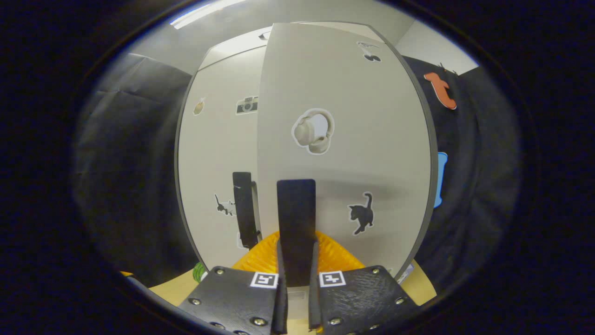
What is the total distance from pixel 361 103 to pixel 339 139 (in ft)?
0.208

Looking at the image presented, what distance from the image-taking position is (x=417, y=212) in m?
0.153

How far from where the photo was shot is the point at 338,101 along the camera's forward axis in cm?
15.2

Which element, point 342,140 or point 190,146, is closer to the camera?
point 342,140

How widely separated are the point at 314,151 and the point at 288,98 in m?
0.078

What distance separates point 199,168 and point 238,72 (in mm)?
214

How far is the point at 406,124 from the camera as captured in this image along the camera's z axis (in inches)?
5.85

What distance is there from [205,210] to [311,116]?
0.782ft

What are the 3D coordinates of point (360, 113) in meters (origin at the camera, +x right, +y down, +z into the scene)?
(0.074, -0.077, 0.152)

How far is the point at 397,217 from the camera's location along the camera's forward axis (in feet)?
0.511

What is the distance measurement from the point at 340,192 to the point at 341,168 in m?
0.031

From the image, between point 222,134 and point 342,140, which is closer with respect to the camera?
point 342,140

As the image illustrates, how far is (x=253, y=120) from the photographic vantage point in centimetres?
20.2

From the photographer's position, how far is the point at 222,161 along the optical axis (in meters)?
0.210

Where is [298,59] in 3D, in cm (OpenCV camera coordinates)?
(0.0, -17.8, 15.2)

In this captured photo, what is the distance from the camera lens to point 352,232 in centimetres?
16.0

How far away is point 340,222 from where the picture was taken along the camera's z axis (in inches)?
6.30

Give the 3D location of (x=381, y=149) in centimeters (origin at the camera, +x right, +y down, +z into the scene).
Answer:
(9.8, -2.9, 15.3)

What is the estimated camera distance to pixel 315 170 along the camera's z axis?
6.23 inches

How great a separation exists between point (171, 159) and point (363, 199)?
35.3 centimetres

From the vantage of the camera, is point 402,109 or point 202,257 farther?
point 202,257
